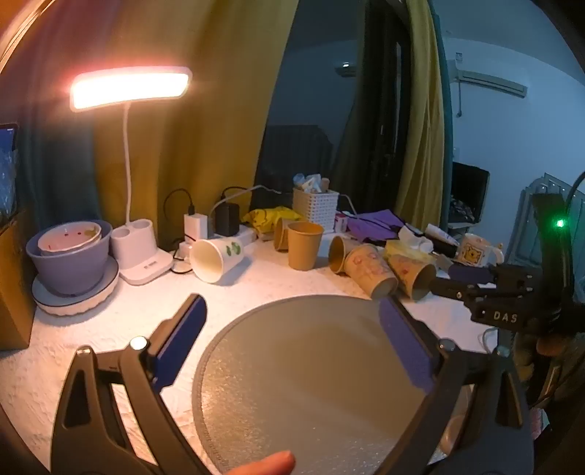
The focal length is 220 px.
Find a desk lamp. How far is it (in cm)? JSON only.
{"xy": [141, 261], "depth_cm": 33.3}
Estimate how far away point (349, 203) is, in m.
1.204
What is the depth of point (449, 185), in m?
1.017
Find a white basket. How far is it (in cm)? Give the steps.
Location: (317, 208)
Opposite edges: (293, 209), (335, 212)
Apparent span = √((335 - 293)² + (212 - 209)²) = 42 px
Actual span ≈ 11.8 cm
Depth = focal length × actual span / apparent span = 220 × 11.8 / 42 = 61.8 cm
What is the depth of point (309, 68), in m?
0.899
